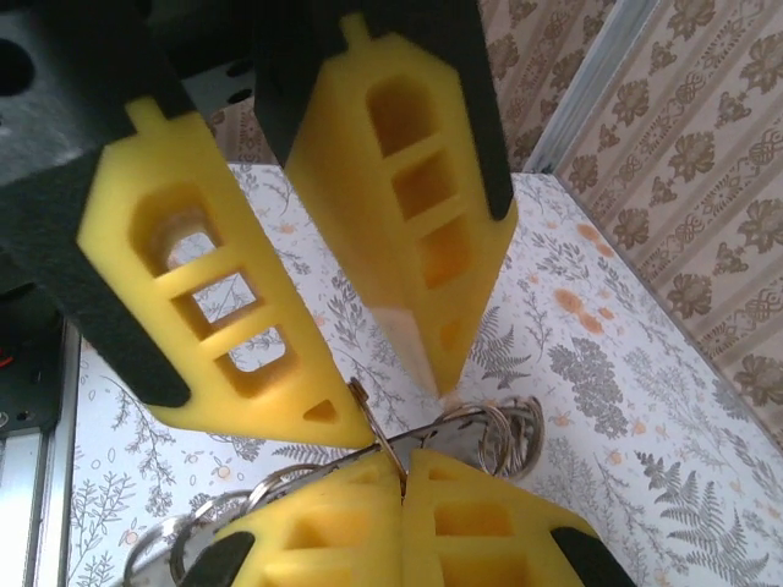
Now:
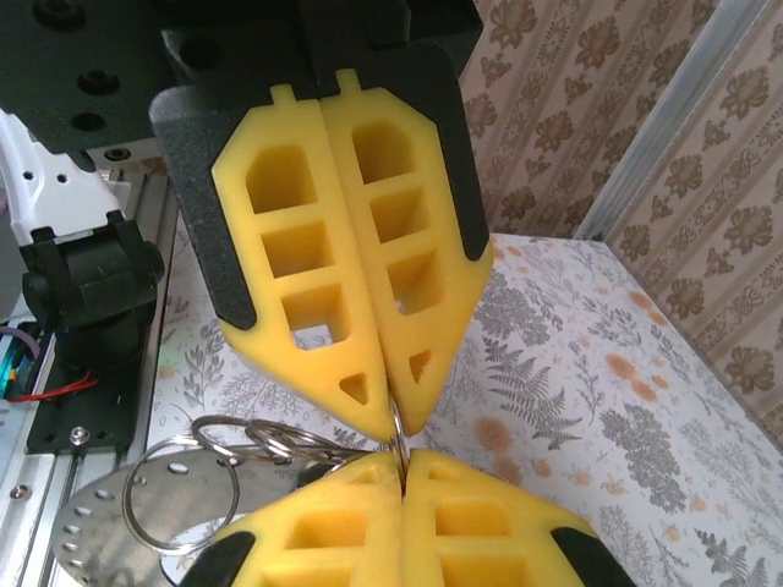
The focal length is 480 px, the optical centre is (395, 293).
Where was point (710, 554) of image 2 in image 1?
[648, 473]
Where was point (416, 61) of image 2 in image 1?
moved
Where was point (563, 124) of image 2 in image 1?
[508, 49]
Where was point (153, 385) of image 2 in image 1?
[78, 358]
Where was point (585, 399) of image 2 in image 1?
[534, 336]
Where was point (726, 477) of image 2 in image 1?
[664, 400]
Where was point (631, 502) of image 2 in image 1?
[577, 432]
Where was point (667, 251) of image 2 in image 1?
[614, 181]
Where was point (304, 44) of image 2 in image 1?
moved
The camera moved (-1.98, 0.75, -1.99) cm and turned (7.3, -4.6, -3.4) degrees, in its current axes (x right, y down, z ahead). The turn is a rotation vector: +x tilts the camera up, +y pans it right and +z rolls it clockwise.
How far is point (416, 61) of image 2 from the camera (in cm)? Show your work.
Same point in image 1: it moved, so can't triangulate
Estimated depth: about 8.6 cm
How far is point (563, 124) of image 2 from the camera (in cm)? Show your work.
Same point in image 1: (508, 49)
Lens distortion: small
With the camera's turn undone = (508, 49) rotated by (-7.3, 4.6, 3.4) degrees = (555, 125)
Shift in x = 555 - 563 = -8 px, too small to triangulate
Estimated depth: about 75.3 cm
